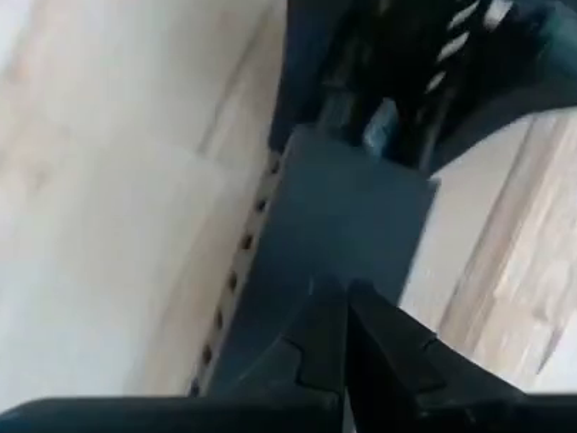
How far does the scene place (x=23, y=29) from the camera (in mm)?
175

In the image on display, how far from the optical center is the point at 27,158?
0.17 m

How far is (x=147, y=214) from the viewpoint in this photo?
0.18 m

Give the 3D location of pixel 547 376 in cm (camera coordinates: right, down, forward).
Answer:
(12.5, 7.7, 21.7)

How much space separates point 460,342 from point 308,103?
132 millimetres

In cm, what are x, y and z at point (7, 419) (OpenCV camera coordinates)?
(-2.1, 1.5, 3.5)

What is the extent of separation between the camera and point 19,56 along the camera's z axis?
0.572 feet

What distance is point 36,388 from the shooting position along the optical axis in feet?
0.57

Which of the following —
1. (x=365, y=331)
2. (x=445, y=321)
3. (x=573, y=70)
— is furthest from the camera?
(x=445, y=321)

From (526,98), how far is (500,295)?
0.343 ft

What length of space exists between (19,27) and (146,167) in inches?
2.68

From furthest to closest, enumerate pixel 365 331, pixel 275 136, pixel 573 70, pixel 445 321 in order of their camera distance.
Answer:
pixel 445 321 > pixel 275 136 > pixel 573 70 > pixel 365 331

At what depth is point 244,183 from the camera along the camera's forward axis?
0.19 meters

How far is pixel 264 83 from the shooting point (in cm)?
19.2

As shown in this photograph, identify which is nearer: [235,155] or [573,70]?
[573,70]

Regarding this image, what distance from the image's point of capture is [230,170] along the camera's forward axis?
0.618ft

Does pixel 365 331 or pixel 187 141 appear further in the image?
pixel 187 141

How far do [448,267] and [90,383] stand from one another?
15.6cm

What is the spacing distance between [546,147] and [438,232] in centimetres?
7.1

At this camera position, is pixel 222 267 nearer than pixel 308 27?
No

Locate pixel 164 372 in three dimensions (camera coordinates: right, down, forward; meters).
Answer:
(-0.048, 0.061, 0.182)

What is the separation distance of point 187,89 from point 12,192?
7.6 cm

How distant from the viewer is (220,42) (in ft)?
0.62
